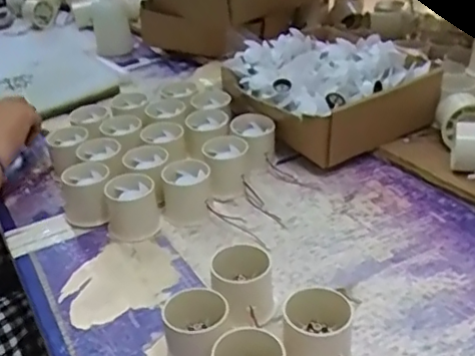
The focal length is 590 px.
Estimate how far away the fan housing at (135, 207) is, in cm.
62.1
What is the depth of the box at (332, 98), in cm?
73.5
